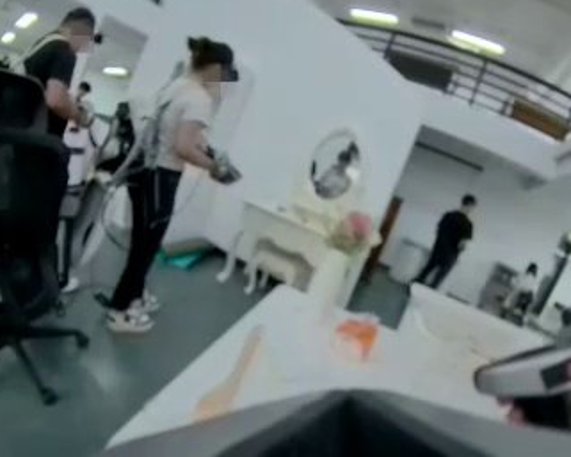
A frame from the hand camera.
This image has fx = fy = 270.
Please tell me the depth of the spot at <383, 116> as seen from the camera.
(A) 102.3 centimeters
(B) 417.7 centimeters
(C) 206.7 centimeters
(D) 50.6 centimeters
(C) 206.7 centimeters
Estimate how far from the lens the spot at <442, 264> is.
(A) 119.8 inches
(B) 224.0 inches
(A) 119.8 inches
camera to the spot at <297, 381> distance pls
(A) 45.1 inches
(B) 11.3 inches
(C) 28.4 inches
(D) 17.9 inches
(D) 17.9 inches
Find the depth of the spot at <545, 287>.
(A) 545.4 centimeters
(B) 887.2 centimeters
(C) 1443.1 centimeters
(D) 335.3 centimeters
(D) 335.3 centimeters
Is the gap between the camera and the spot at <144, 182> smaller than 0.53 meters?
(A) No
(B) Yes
(A) No
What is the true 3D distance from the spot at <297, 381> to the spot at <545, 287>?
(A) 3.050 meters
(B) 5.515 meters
(B) 5.515 meters
